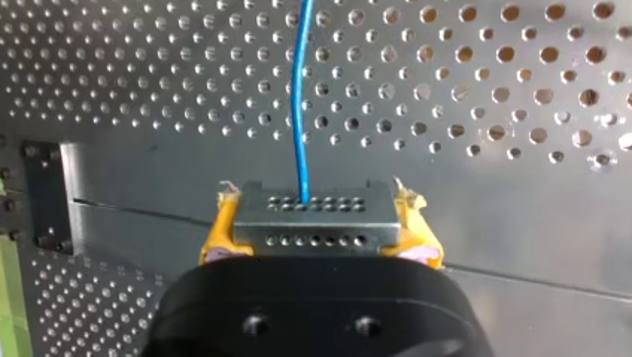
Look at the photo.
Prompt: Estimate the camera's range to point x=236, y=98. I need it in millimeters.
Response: 296 millimetres

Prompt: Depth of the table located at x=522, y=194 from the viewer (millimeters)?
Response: 238 millimetres

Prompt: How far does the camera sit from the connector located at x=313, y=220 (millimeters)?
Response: 117 millimetres

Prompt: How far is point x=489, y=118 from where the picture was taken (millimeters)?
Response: 236 millimetres

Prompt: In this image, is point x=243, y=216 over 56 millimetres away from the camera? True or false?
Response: true

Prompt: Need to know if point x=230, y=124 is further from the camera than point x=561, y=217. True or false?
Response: true

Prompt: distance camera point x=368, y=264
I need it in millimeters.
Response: 87 millimetres

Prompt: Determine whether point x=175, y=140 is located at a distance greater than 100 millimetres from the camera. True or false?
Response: true

